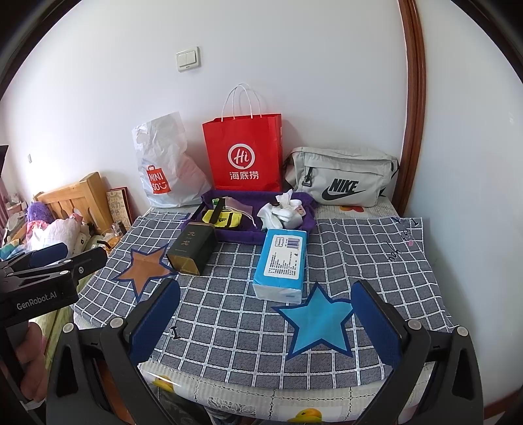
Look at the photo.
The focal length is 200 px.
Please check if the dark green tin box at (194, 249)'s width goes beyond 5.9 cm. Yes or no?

yes

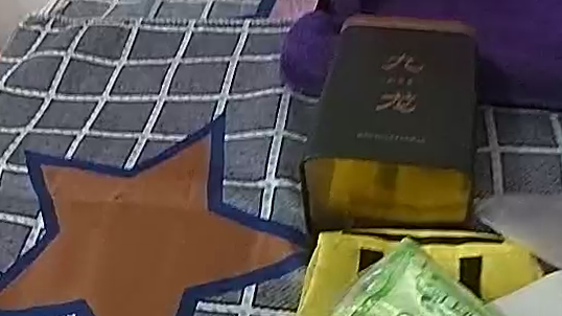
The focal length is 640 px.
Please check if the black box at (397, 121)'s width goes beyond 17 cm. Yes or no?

no

